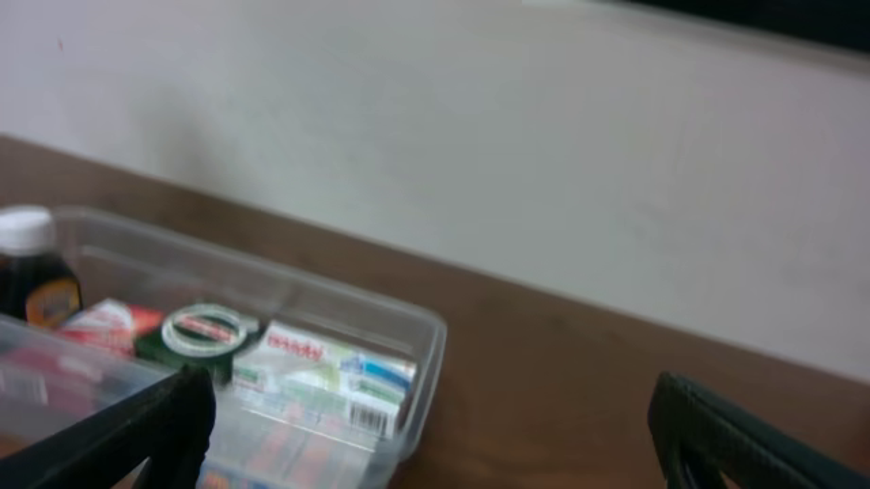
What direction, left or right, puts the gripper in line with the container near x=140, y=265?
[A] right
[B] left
B
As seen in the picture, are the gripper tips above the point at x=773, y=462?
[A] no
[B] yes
B
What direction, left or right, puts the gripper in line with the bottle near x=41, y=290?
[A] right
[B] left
B
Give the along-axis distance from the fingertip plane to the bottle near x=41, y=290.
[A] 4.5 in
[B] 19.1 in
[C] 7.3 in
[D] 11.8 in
C
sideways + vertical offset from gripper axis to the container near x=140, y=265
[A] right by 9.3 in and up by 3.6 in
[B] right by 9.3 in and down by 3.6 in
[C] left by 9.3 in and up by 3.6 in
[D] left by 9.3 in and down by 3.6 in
D
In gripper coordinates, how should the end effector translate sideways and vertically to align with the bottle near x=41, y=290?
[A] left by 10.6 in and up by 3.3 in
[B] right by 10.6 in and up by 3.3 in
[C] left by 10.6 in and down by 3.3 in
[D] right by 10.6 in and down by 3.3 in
C
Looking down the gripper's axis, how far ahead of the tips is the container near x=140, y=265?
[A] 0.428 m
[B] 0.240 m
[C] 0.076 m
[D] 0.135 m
B
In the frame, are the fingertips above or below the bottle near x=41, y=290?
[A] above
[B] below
B
